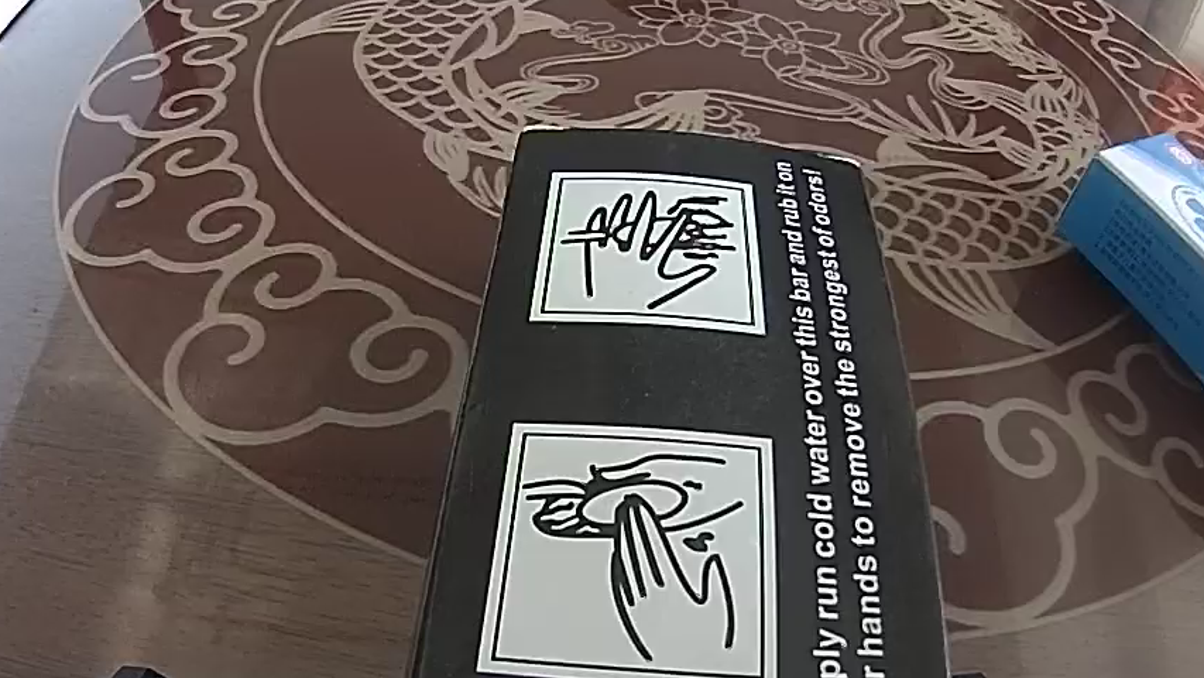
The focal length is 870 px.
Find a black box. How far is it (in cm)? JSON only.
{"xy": [682, 622], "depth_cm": 8.4}
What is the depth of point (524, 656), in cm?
8.3
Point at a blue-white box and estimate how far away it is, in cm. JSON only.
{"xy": [1152, 194], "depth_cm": 13.6}
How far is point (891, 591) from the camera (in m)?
0.086
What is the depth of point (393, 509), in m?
0.130
